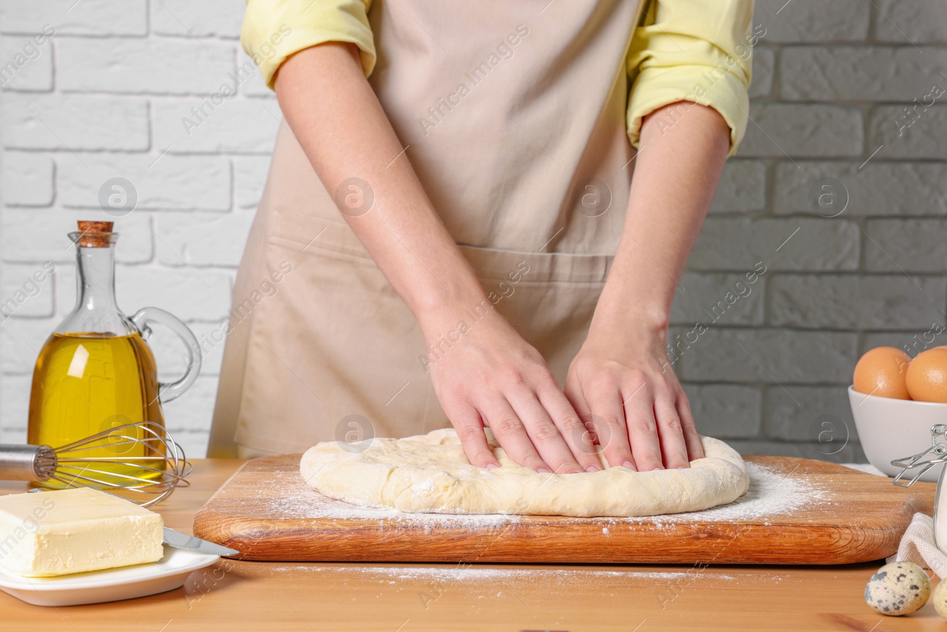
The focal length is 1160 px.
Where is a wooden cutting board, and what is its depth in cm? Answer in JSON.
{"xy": [722, 533], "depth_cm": 66.4}
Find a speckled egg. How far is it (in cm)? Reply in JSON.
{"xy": [898, 589], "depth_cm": 57.8}
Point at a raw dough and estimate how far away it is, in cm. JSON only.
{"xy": [511, 481], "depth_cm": 69.7}
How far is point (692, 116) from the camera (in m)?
0.93
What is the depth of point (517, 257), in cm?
95.5
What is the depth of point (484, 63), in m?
0.96
